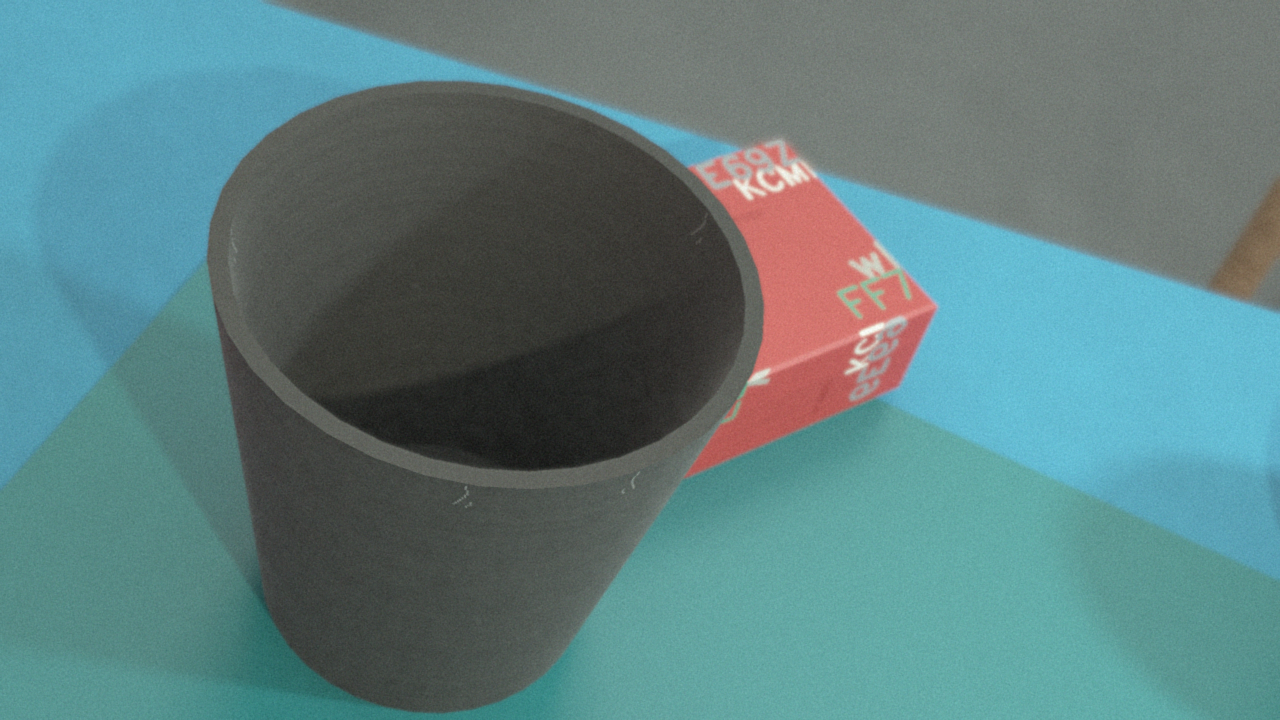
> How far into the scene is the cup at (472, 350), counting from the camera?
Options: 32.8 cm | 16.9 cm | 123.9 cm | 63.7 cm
32.8 cm
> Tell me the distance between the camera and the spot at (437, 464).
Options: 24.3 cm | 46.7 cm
24.3 cm
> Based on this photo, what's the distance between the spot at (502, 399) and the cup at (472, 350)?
1.2 cm
